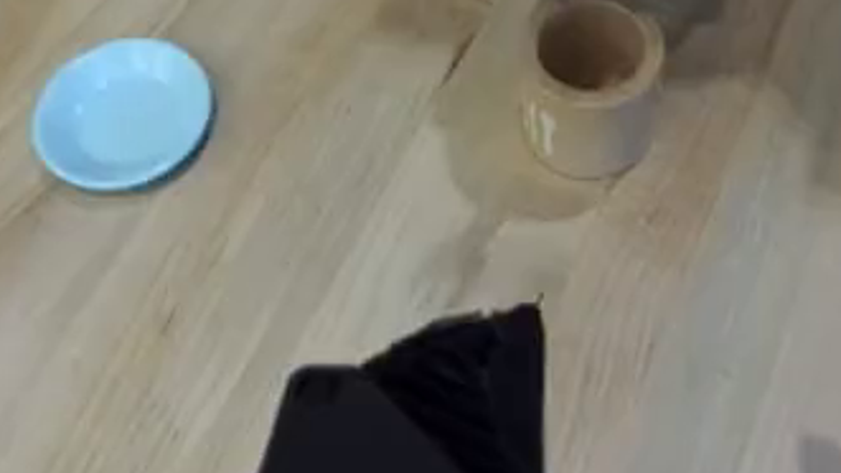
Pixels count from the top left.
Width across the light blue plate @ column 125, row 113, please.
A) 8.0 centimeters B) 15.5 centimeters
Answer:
A
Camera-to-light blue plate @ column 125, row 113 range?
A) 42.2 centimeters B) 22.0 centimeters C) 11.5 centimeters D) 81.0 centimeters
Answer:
A
